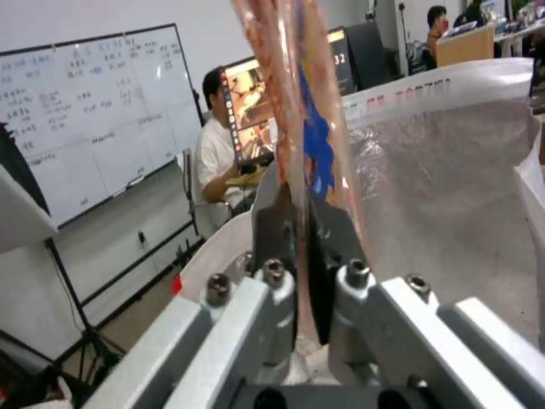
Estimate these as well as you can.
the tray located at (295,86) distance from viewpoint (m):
0.13
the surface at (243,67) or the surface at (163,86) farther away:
surface at (163,86)
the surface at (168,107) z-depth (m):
2.88
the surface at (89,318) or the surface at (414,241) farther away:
surface at (89,318)
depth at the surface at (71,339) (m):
2.34
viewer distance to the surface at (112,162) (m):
2.43
